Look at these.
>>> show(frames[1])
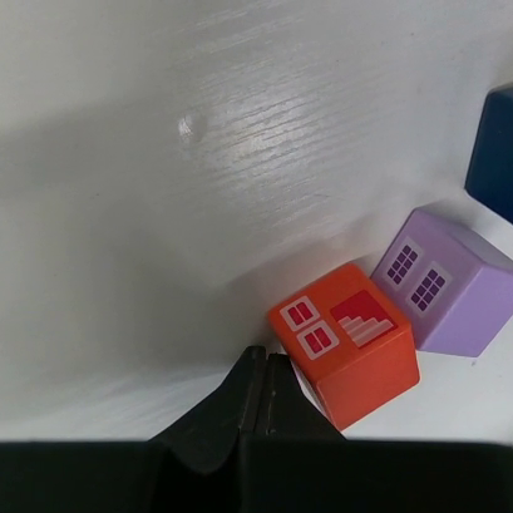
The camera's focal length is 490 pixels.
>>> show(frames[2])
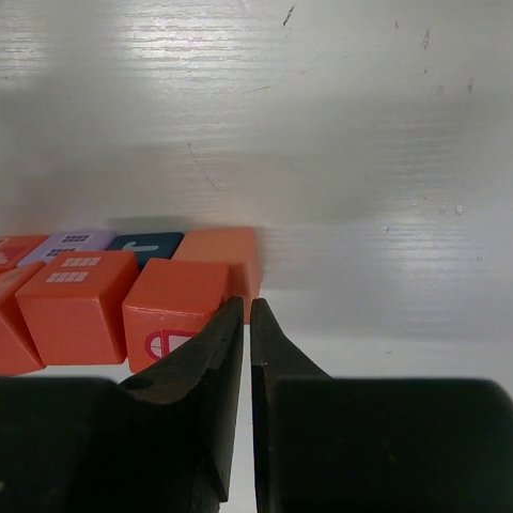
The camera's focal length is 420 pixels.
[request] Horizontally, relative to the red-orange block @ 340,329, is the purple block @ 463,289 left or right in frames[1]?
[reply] Right
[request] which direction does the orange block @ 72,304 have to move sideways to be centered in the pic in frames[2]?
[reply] Right
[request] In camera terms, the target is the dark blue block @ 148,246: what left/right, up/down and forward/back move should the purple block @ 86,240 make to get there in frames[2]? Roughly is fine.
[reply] 0.03 m right, 0.00 m down, 0.01 m back
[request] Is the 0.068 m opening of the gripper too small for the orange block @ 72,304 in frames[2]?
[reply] No
